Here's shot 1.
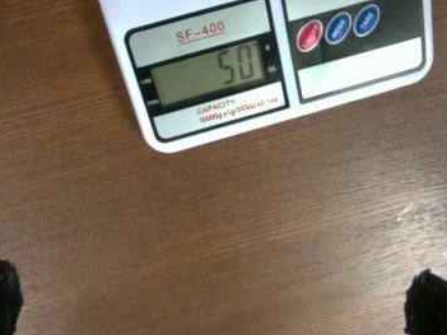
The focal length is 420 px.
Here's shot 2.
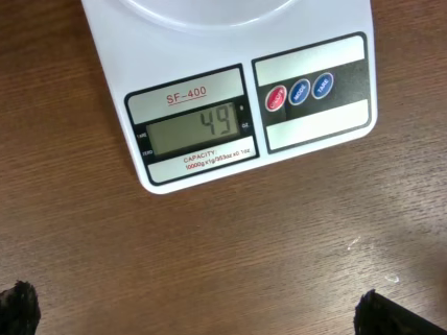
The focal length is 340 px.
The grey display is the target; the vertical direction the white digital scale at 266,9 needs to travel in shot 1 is down.
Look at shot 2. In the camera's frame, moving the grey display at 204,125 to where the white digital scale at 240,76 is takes 1 inch to the right, 1 inch up and 0 inches back.
